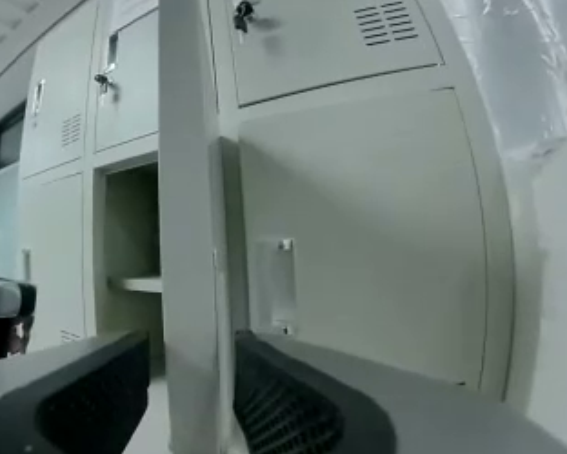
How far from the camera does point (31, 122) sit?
456 mm

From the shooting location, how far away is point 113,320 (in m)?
0.431

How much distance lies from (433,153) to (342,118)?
106mm

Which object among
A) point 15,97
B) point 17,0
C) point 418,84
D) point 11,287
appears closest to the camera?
point 11,287

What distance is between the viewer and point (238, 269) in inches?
13.09

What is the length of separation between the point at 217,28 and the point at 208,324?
0.423m

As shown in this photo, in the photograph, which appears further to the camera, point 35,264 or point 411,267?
point 35,264

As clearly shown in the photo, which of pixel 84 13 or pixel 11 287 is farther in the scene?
pixel 84 13

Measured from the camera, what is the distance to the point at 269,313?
327 mm

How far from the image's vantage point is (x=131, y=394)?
0.081 metres

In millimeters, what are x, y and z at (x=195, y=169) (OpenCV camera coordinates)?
(-33, -22, 98)

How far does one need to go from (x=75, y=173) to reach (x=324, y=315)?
1.595 feet

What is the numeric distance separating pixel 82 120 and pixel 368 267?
21.47 inches

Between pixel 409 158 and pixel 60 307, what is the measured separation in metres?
0.619

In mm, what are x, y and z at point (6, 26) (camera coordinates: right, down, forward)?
(-1847, -1442, 955)

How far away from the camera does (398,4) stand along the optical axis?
0.965 ft

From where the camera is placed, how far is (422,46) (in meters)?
0.291

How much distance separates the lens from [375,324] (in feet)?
1.003

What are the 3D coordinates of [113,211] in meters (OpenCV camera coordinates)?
(-0.315, -0.024, 0.445)

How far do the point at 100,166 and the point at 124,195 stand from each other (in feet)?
0.313

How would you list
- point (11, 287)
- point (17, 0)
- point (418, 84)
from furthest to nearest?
1. point (17, 0)
2. point (418, 84)
3. point (11, 287)

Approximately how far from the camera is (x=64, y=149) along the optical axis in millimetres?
419

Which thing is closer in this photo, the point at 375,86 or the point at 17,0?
the point at 375,86
